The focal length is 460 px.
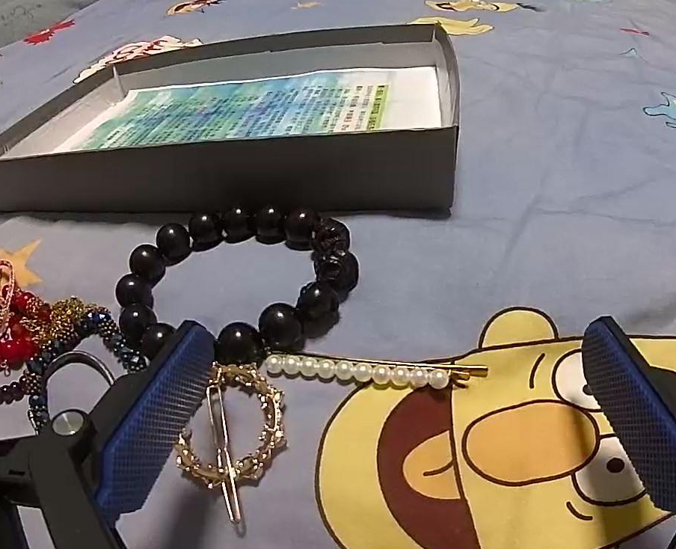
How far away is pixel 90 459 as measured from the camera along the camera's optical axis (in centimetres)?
6.8

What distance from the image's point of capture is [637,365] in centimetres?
8.1

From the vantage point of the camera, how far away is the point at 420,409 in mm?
130

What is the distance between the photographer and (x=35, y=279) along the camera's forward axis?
18.8 cm

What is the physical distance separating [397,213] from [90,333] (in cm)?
13.5

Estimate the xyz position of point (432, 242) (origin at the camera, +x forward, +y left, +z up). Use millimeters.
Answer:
(168, -35, 12)

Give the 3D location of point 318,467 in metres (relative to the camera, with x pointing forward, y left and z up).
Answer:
(0.121, 0.006, -0.054)

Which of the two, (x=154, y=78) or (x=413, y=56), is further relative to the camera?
(x=154, y=78)

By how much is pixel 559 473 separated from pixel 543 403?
2.4 cm

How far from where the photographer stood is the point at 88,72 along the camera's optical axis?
0.45 meters

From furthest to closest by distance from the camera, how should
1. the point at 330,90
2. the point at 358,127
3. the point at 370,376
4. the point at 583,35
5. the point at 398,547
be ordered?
the point at 583,35 → the point at 330,90 → the point at 358,127 → the point at 370,376 → the point at 398,547

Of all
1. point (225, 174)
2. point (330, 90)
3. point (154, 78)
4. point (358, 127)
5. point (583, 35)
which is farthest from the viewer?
point (583, 35)

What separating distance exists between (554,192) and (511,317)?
7.9cm

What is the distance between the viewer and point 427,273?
0.16 metres

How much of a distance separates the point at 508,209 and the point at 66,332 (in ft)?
0.62

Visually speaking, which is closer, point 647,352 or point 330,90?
point 647,352

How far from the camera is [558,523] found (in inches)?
3.78

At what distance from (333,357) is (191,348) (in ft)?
0.17

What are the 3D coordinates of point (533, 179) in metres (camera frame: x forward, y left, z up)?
(0.194, -0.089, 0.042)

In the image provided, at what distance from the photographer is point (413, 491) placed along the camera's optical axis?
11.3 cm

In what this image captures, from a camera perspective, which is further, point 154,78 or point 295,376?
point 154,78

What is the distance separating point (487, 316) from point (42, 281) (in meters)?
0.19

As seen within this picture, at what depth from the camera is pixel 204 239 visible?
0.603 feet
